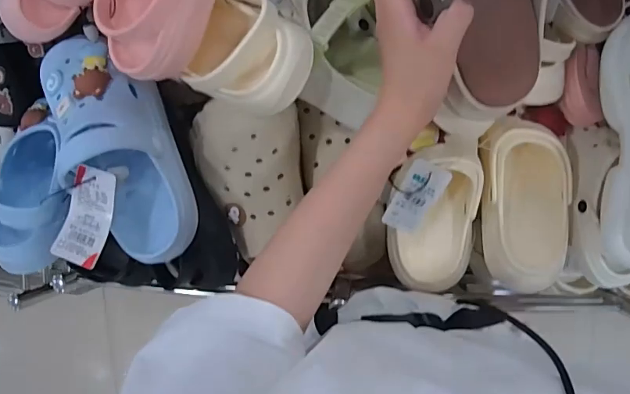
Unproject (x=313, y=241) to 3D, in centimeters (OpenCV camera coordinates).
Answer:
(-0.1, 3.0, 32.4)

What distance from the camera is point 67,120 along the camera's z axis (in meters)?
0.399

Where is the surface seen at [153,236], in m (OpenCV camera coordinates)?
(-0.150, 0.035, 0.427)

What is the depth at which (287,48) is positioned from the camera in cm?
37.7

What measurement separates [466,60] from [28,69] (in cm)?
49.7

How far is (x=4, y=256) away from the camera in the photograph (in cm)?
40.2

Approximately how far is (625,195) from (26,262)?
0.580 meters

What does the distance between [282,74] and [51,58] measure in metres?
0.253

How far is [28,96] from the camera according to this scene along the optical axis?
1.663 feet

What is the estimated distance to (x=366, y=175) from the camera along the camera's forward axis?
32.4cm

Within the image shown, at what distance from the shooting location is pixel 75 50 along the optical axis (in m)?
0.421

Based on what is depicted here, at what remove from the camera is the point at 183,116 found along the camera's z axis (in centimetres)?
57.2

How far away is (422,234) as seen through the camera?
52.1 centimetres

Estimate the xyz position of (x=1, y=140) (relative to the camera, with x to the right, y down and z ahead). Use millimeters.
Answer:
(-443, -83, 567)

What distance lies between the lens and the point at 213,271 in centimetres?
49.2
